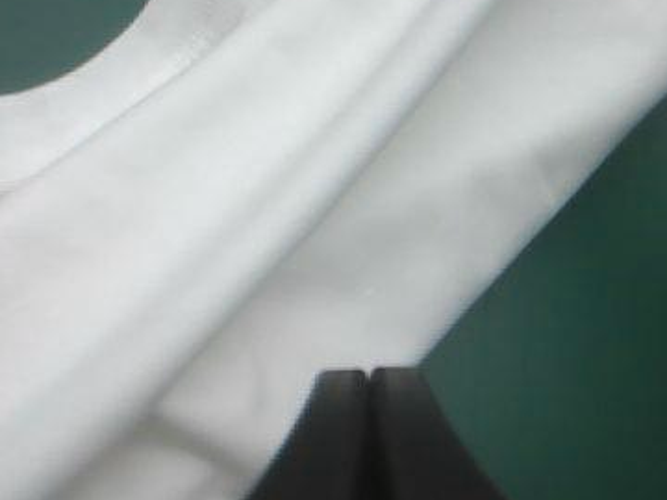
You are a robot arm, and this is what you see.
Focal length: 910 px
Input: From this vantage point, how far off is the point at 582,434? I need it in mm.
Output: 285 millimeters.
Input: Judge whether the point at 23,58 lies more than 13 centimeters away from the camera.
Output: Yes.
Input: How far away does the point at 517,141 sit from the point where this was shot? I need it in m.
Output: 0.292 meters.
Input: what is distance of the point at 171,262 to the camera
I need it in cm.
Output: 25.1 centimeters.
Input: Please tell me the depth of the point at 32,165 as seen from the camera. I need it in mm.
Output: 259 millimeters.
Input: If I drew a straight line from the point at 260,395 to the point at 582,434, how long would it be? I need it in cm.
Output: 10.1 centimeters.
